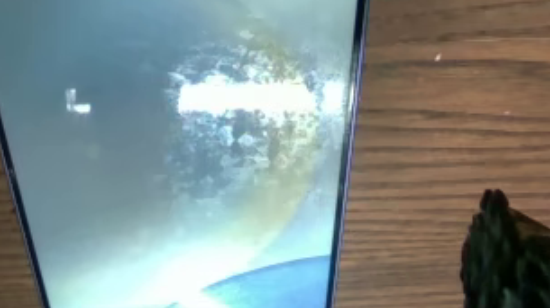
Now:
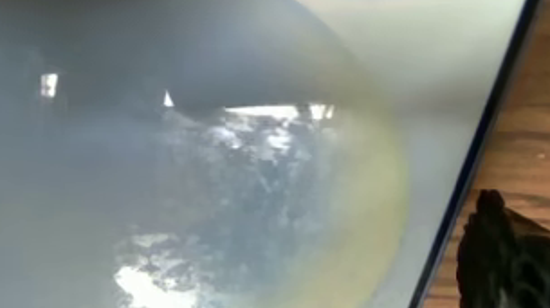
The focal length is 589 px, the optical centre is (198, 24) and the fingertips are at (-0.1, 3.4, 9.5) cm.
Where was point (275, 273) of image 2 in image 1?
[232, 179]
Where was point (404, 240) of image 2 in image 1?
[322, 144]
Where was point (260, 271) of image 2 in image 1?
[221, 178]
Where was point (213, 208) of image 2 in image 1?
[179, 132]
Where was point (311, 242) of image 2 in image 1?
[253, 152]
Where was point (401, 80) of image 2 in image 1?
[291, 29]
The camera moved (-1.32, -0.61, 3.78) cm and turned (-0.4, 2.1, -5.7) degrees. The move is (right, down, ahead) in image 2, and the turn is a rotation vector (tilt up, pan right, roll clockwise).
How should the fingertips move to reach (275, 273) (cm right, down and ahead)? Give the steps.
Same point in image 1: (232, 179)
Lens distortion: small
Corrected for the turn = (232, 179) rotated by (0.4, -2.1, 5.7) degrees = (195, 176)
Parallax in y = 176 − 273 = -97 px
Pixels from centre = 176 − 24 = 152 px
Depth = (focal length × move down − pixels from centre × move ahead) ÷ parallax = (589 × (-0.61) − 152 × 3.78) ÷ (-97) = (-359.29 − 574.56) ÷ (-97) = -933.85 ÷ (-97) = 9.6 cm
Right of the camera = (x − centre x) × depth ÷ focal length = (275 − 198) × 9.6 ÷ 589 = 1.3 cm
Down from the camera = (y − centre y) × depth ÷ focal length = (273 − 24) × 9.6 ÷ 589 = 4.1 cm
From the fingertips = (right, down, depth) − fingertips = (1.3, 4.1, 9.6) − (-0.1, 3.4, 9.5) = (1.4, 0.7, 0.1) cm
Between the fingers? yes
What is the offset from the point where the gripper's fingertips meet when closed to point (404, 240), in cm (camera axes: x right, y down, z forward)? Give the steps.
Same point in image 1: (322, 144)
Lens distortion: small
Corrected for the turn = (322, 144) rotated by (0.4, -2.1, 5.7) degrees = (287, 150)
Parallax in x = 287 − 404 = -117 px
Pixels from centre = 287 − 198 = 89 px
Depth = (focal length × move right − pixels from centre × move ahead) ÷ parallax = (589 × (-1.32) − 89 × 3.78) ÷ (-117) = (-777.48 − 336.42) ÷ (-117) = -1113.9 ÷ (-117) = 9.5 cm
Right of the camera = (x − centre x) × depth ÷ focal length = (404 − 198) × 9.5 ÷ 589 = 3.3 cm
Down from the camera = (y − centre y) × depth ÷ focal length = (240 − 24) × 9.5 ÷ 589 = 3.5 cm
From the fingertips = (right, down, depth) − fingertips = (3.3, 3.5, 9.5) − (-0.1, 3.4, 9.5) = (3.4, 0.1, 0.0) cm
Between the fingers? maybe
